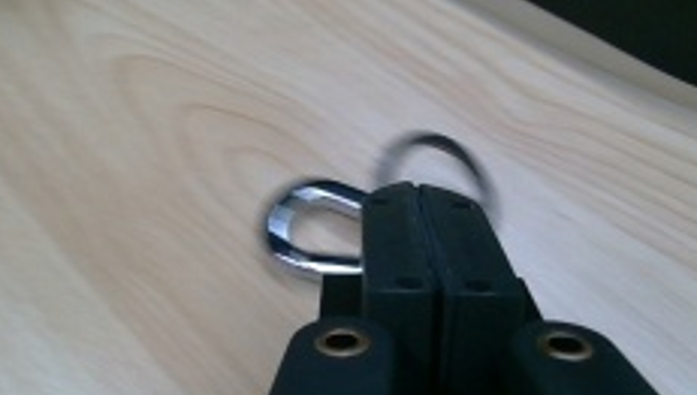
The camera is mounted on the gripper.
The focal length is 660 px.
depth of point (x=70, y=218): 15.9 cm
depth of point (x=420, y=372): 7.8 cm
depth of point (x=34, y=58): 19.4 cm
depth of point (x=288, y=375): 6.7 cm
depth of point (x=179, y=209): 15.7 cm
